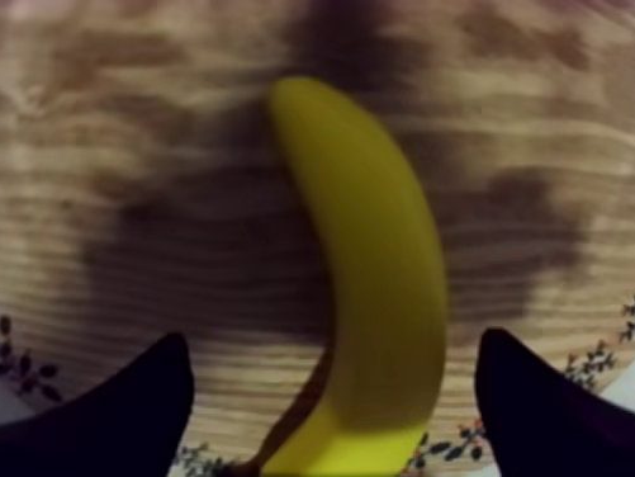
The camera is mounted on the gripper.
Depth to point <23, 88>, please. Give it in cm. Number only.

11.9

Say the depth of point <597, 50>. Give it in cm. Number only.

12.3

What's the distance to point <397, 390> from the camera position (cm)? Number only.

12.6

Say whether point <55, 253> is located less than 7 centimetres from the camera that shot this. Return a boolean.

false

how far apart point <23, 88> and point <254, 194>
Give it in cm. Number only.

7.6

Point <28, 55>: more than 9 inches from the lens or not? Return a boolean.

false

